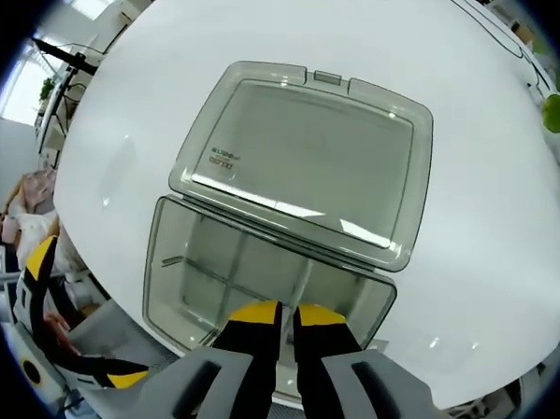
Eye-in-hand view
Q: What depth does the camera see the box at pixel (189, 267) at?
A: Roughly 16.2 centimeters.
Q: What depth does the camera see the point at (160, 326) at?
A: Roughly 12.3 centimeters.
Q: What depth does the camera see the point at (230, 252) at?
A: Roughly 15.4 centimeters.
